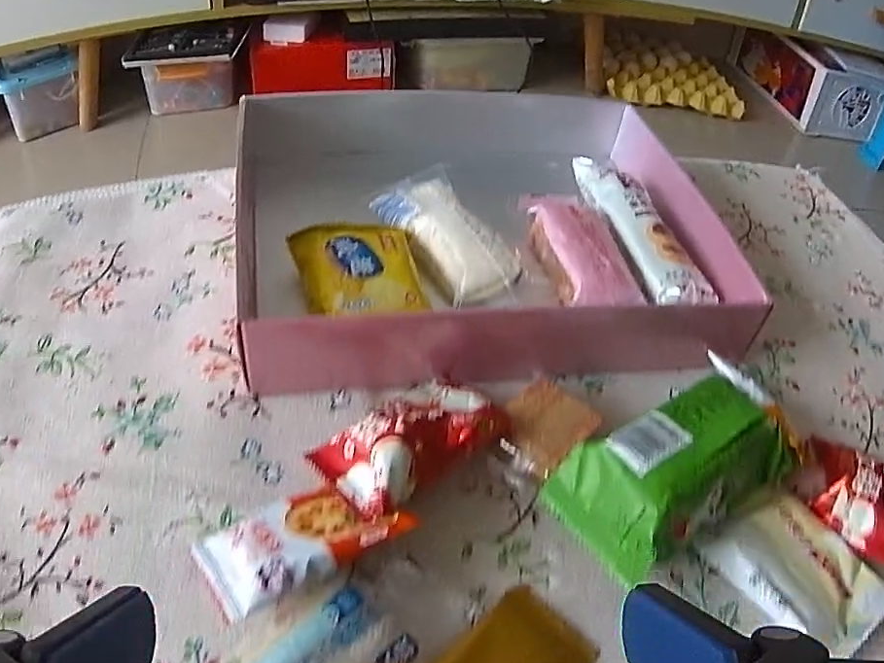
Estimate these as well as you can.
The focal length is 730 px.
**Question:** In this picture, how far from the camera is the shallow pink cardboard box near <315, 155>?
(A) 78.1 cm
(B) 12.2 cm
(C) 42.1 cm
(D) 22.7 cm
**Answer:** C

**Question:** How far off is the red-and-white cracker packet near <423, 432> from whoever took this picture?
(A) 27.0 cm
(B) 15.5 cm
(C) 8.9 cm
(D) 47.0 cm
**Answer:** A

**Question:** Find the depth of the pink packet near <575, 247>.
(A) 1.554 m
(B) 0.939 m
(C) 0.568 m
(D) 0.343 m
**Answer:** D

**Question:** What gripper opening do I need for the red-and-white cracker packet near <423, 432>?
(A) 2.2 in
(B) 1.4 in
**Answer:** B

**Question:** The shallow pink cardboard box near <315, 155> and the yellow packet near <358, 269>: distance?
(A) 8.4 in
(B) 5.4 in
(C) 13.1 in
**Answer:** B

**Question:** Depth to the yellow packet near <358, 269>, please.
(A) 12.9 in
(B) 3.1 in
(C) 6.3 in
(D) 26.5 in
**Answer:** A

